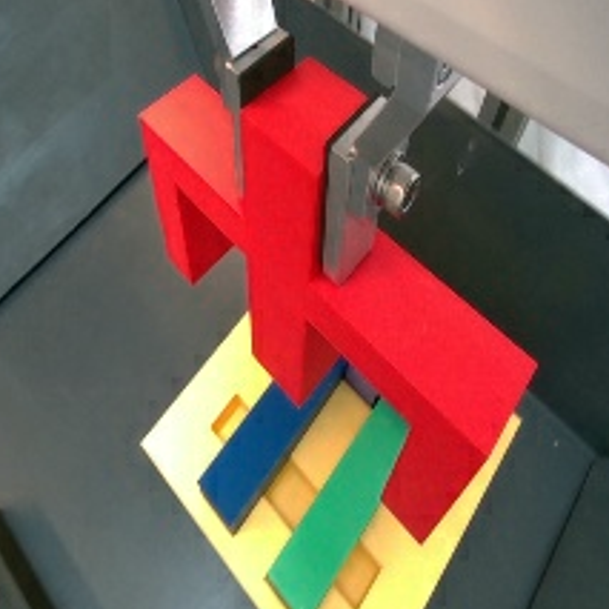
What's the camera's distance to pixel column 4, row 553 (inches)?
Depth: 13.6 in.
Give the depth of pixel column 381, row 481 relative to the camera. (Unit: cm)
33.7 cm.
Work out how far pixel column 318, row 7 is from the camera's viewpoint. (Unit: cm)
The camera is 42.3 cm from pixel column 318, row 7.
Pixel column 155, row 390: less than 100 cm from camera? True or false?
True
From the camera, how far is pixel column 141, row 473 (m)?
It's about 0.411 m away.
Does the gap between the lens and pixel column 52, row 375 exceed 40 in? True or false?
False
